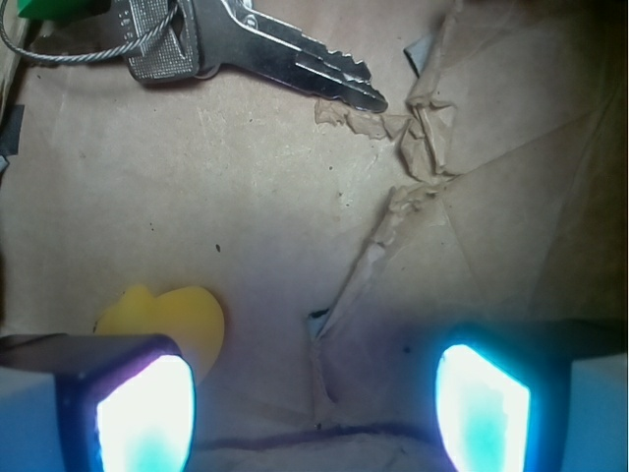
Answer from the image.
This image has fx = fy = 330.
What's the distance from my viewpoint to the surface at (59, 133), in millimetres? about 81 millimetres
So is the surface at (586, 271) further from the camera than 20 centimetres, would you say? nope
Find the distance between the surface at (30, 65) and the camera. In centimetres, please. about 7.7 centimetres
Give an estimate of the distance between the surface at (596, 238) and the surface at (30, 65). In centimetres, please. about 16.4 centimetres
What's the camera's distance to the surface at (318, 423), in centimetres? about 9.5 centimetres
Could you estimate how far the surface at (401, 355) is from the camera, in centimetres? about 9.3 centimetres
